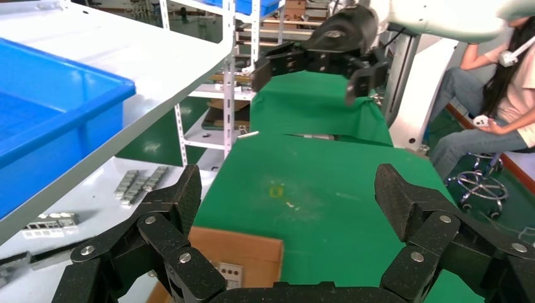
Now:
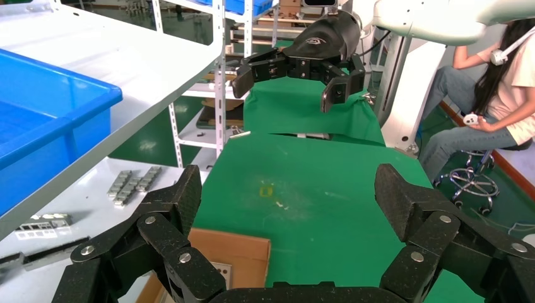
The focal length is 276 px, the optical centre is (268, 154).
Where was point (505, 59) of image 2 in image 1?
[514, 60]
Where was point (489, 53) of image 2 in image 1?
[498, 55]
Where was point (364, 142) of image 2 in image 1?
[373, 143]
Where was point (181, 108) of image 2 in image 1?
[185, 110]
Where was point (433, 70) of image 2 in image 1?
[442, 70]
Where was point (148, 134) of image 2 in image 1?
[153, 135]
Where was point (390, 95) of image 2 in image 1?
[398, 96]
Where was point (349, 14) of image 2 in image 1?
[367, 8]
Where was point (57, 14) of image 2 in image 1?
[66, 12]
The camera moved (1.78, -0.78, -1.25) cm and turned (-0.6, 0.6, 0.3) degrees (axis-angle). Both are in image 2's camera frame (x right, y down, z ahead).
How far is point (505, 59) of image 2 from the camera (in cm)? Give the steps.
Same point in image 1: (514, 60)
Lens distortion: small
Corrected for the turn = (514, 60) rotated by (0.6, -0.6, -0.3) degrees = (509, 56)
Parallax in x = 509 − 505 = 4 px, too small to triangulate
Depth ≈ 154.9 cm
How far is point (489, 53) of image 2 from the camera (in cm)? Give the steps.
Same point in image 1: (498, 55)
Lens distortion: small
Corrected for the turn = (498, 55) rotated by (0.6, -0.6, -0.3) degrees = (493, 51)
Parallax in x = 493 − 489 = 4 px, too small to triangulate
Depth ≈ 168.3 cm
